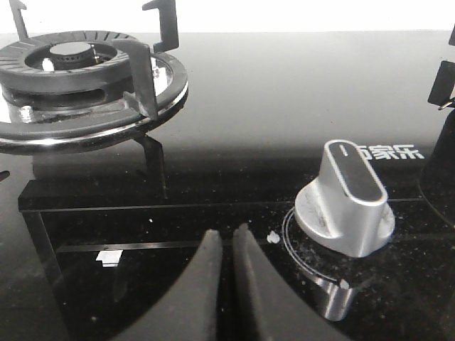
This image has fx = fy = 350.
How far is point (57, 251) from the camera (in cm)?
16.8
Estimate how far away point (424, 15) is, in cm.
57.6
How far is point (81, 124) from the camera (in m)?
0.250
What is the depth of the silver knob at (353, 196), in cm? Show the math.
Physical size ≈ 3.9 cm
Edges: (326, 246), (370, 167)
Size in the image = √((370 − 326)² + (246 − 167)²) = 90 px
Depth = focal length × physical size / size in the image = 350 × 3.9 / 90 = 15.2 cm
